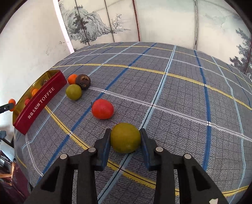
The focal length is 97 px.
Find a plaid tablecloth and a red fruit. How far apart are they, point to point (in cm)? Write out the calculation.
Plaid tablecloth: pixel (180, 97), depth ≈ 15.7 cm
Red fruit: pixel (102, 108), depth ≈ 13.8 cm
Offset across the image ≈ 13.6 cm
Depth offset = 15.7 - 13.8 = 1.9 cm
Total distance = √(offset across the image² + depth offset²) = √(13.6² + 1.9²) = 13.7 cm
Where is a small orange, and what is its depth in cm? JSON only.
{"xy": [72, 79], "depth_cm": 21.0}
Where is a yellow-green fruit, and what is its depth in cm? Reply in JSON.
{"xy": [125, 138], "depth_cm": 9.6}
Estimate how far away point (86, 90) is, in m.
0.215
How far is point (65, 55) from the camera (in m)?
1.430
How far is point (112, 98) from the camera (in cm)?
18.2
